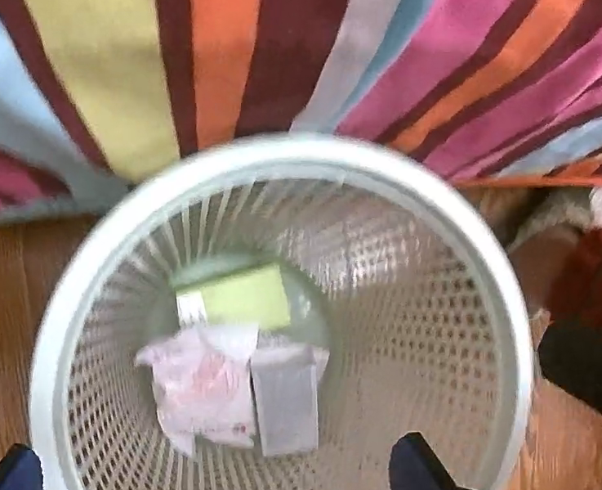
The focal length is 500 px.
Can you tell how far the yellow-green box is from the camera?
Answer:
381 millimeters.
For this image, determine the depth of point <410, 129>.
Answer:
235 millimeters.
Can you see a small grey carton?
Answer:
Yes.
